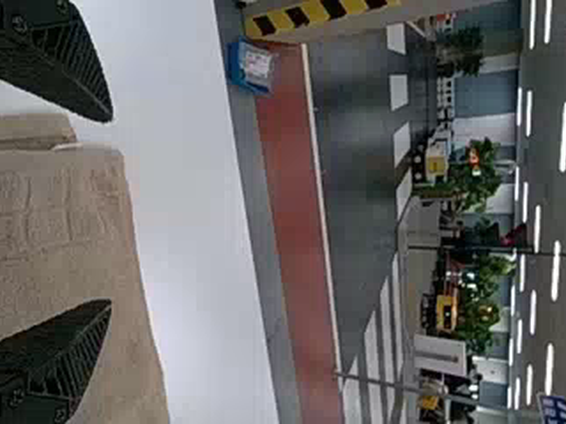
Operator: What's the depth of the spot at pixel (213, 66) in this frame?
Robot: About 46 cm.
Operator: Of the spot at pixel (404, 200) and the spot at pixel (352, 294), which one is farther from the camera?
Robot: The spot at pixel (404, 200).
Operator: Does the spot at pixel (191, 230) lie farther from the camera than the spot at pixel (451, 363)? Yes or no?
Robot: No
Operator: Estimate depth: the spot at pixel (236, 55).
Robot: Estimated at 188 cm.
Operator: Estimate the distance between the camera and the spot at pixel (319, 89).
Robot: Its depth is about 317 cm.
